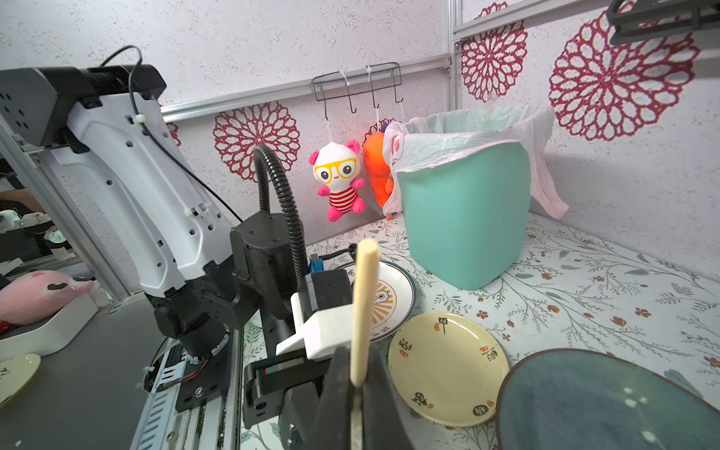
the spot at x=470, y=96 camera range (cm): 75.7
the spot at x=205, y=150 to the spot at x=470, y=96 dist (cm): 75.1
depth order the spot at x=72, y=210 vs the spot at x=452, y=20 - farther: spot at x=452, y=20
